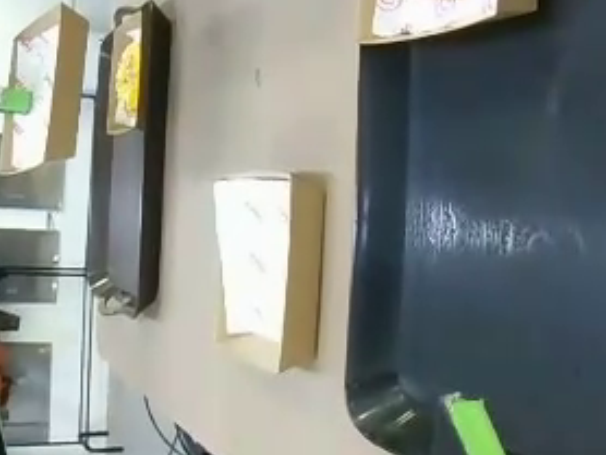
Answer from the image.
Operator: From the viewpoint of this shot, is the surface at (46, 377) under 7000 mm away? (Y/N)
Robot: Y.
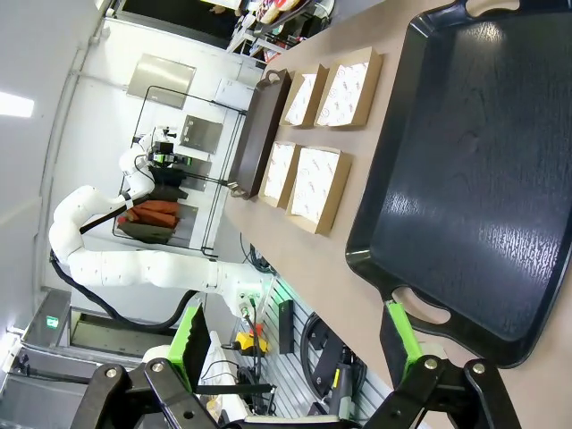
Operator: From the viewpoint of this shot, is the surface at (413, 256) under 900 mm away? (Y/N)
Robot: Y.
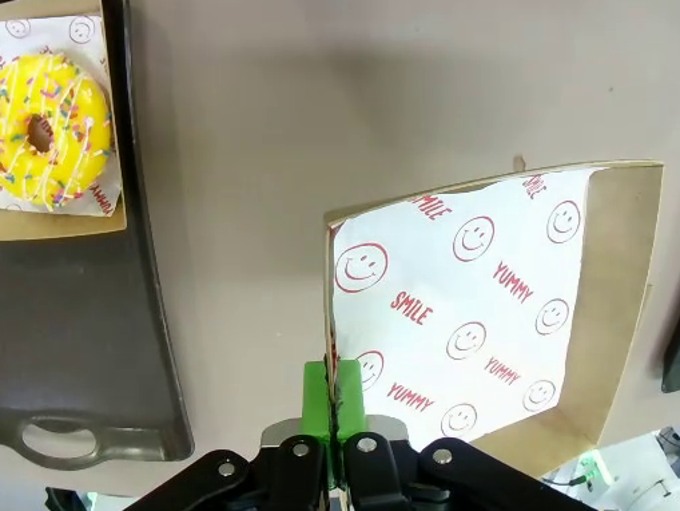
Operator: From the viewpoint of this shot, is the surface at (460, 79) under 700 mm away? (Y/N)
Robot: Y.
